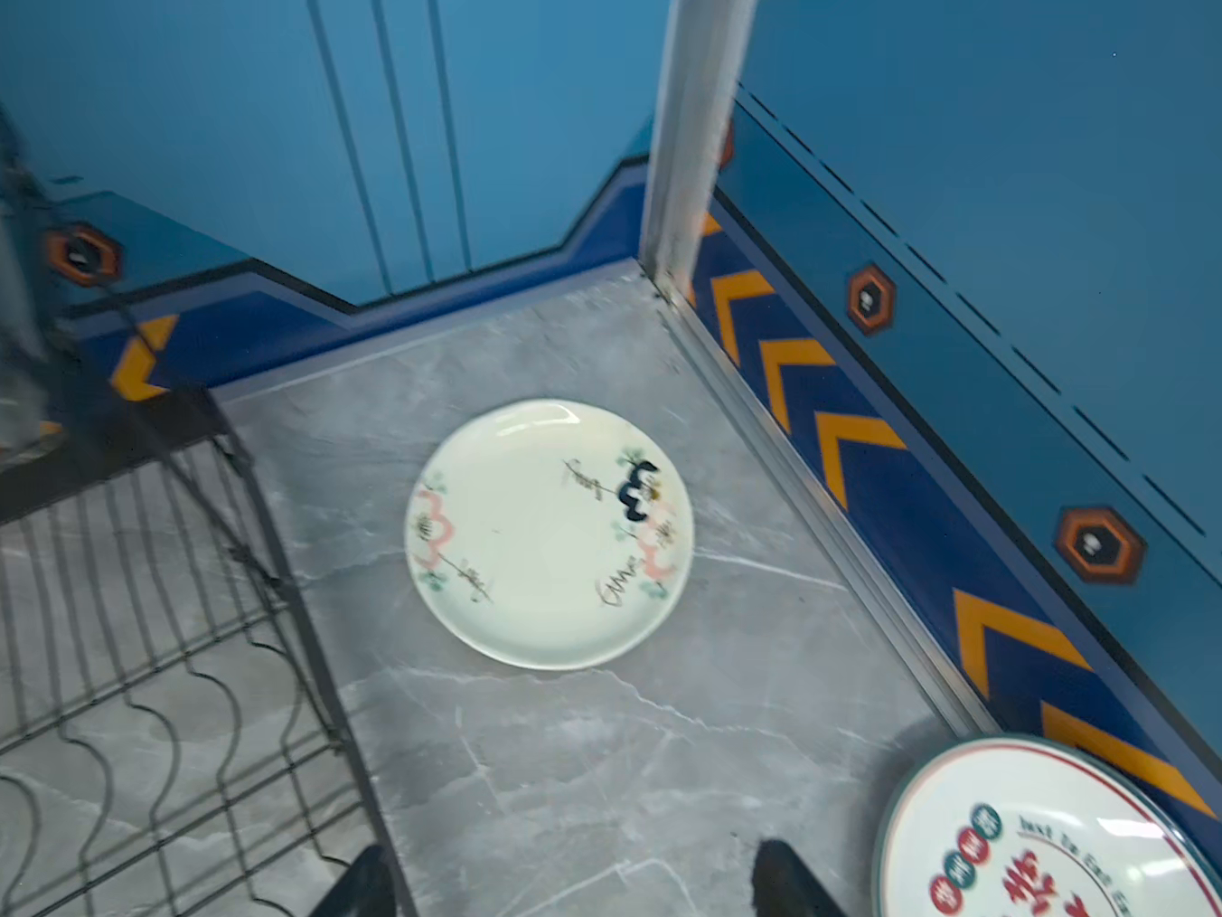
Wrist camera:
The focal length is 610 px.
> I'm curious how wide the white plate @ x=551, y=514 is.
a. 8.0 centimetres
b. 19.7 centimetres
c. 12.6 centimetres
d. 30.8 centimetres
b
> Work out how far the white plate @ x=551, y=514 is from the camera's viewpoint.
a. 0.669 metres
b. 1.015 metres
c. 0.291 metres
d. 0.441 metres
d
